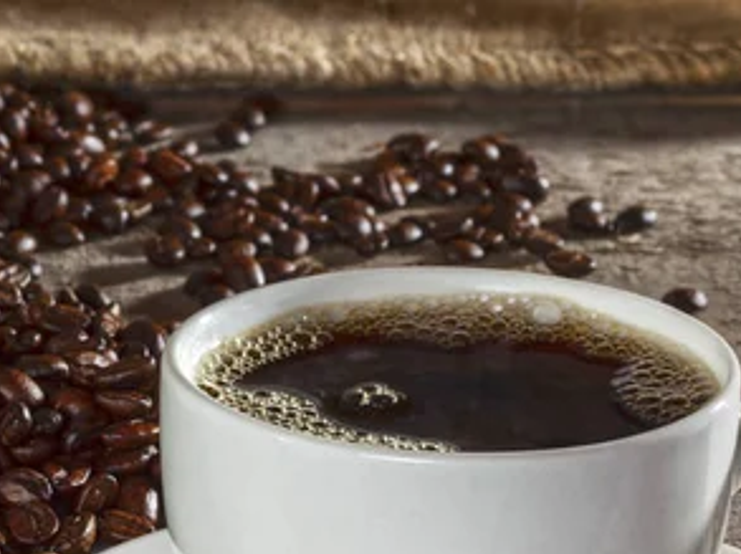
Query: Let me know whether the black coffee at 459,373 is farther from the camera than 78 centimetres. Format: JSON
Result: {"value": false}
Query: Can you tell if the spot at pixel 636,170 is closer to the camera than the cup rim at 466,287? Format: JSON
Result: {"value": false}
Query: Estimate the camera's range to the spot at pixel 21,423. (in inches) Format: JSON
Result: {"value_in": 24.6}
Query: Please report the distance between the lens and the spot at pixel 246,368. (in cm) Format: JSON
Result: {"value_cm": 47.4}
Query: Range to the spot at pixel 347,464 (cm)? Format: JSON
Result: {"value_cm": 42.9}
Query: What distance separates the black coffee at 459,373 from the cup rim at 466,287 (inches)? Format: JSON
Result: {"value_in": 0.9}
